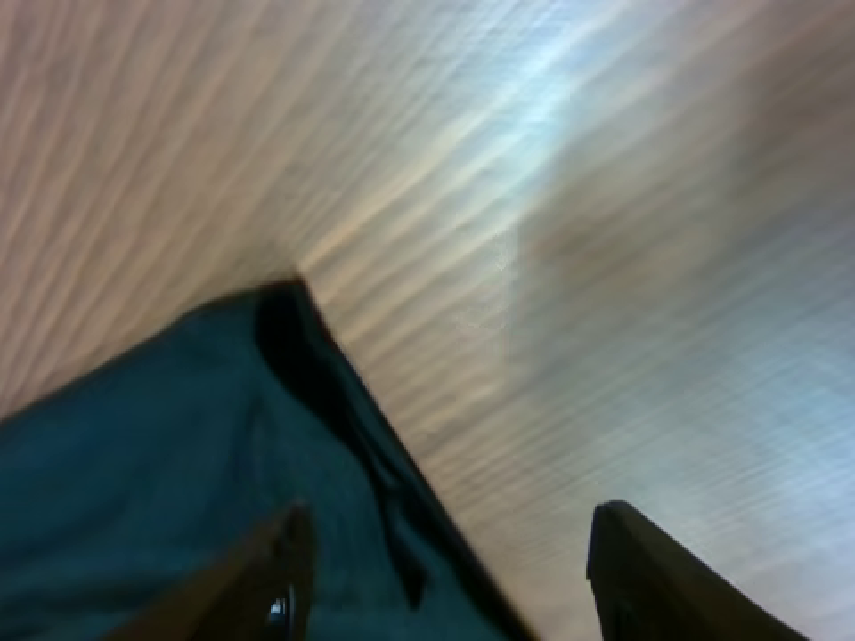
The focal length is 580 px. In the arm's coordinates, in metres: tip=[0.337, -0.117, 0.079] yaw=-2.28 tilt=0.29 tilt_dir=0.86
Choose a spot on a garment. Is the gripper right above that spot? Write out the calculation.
Garment: pixel (50, 524)
Going straight down, the gripper lands at: (537, 318)
Error right in the image ≈ -0.239 m
Error up in the image ≈ -0.145 m
Image right, in the arm's axes = (cos(yaw), sin(yaw)) = (cos(-2.28), sin(-2.28)) = (-0.651, -0.759)
Image up, in the arm's axes = (-sin(yaw), cos(yaw)) = (0.759, -0.651)
Move = error right × image right + error up × image up = -0.239 × (-0.651, -0.759) + (-0.145) × (0.759, -0.651) = (0.046, 0.276) m
Target = tip + move = (0.337, -0.117) + (0.046, 0.276) = (0.383, 0.159) m
Distance to move = √(0.046² + 0.276²) = 0.280 m
Lined up (within 0.02 m)? 0.280 ≥ 0.02, so no
